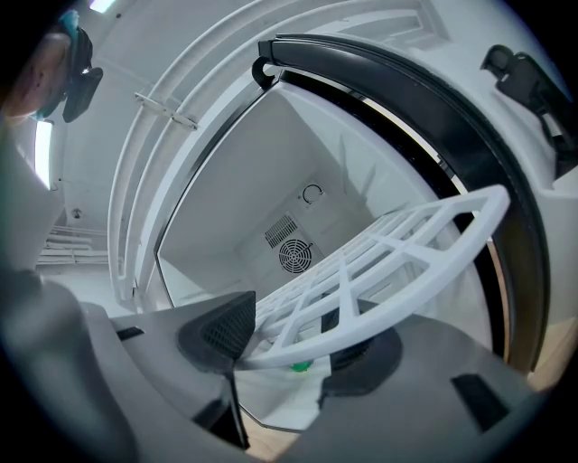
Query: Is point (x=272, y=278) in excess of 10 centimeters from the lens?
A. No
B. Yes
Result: B
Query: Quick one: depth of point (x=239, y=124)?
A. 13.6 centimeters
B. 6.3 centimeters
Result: A
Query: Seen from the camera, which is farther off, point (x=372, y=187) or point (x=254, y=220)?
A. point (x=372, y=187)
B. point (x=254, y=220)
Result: B
